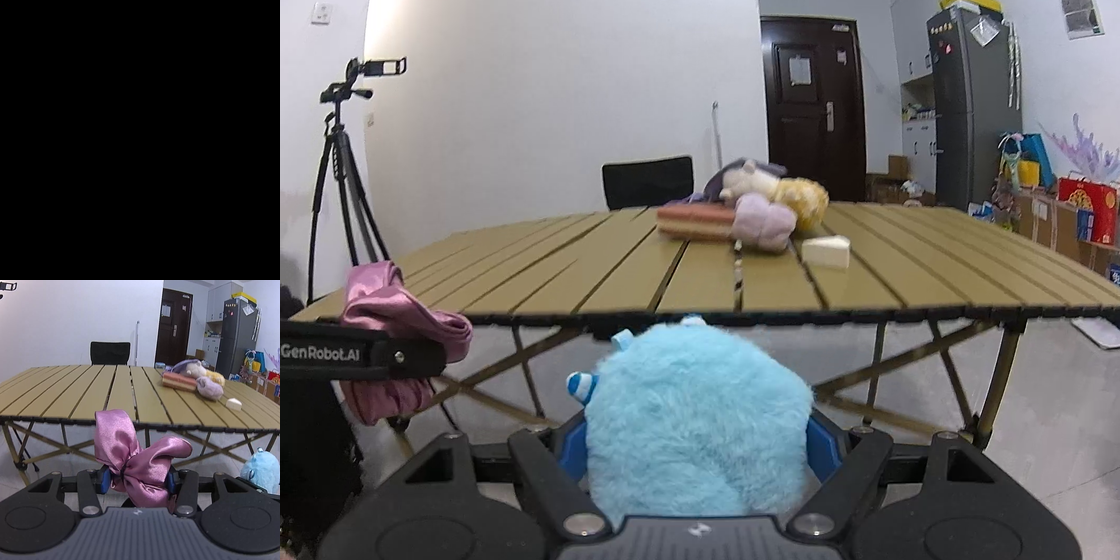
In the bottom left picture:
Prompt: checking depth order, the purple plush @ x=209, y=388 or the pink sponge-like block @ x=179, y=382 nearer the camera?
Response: The purple plush, it seems.

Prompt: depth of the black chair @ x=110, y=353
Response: Depth: 132.2 cm.

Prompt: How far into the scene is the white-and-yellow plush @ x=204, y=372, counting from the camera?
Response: It's 45.4 cm away.

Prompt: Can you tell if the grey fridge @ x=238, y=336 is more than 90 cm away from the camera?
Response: yes

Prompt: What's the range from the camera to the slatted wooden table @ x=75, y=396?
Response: The slatted wooden table @ x=75, y=396 sits about 34.0 cm away.

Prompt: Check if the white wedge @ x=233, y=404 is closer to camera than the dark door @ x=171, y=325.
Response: yes

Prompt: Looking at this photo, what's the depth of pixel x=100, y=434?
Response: Pixel x=100, y=434 sits about 12.1 cm away.

